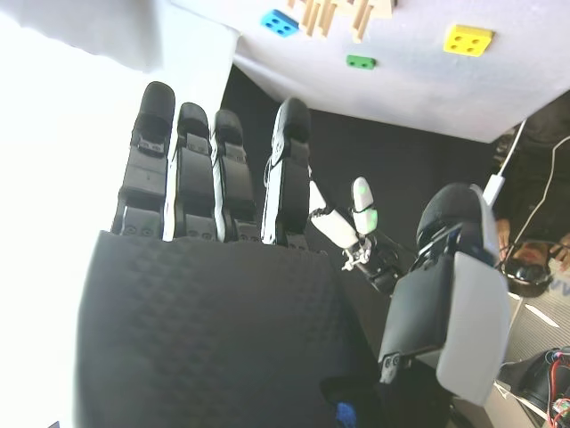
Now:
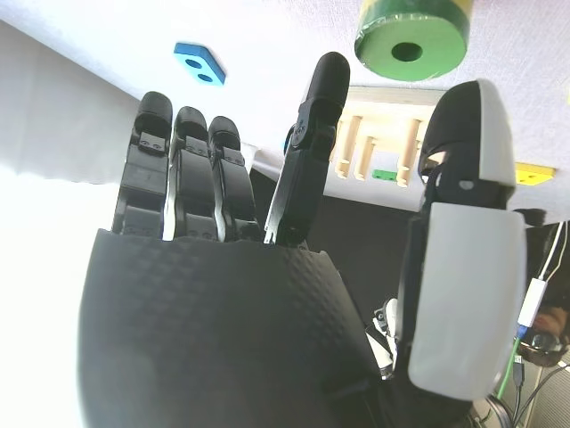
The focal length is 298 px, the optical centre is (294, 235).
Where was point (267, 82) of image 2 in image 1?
out of view
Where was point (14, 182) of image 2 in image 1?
[19, 35]
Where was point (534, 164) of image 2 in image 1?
[475, 26]
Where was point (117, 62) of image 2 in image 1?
out of view
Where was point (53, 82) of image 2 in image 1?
out of view
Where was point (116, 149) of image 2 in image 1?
[107, 22]
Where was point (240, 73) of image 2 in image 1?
out of view
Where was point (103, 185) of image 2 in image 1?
[97, 57]
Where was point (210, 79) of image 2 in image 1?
out of view
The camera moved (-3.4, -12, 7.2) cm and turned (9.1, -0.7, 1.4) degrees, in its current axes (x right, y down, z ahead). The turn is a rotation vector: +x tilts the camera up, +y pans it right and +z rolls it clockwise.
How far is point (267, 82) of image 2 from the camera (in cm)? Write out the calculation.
In image 1: out of view, so can't triangulate
Estimated depth ≈ 25.4 cm
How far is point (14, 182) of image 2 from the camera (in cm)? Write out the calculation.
In image 1: (19, 35)
Lens distortion: too large to triangulate
Estimated depth ≈ 30.8 cm
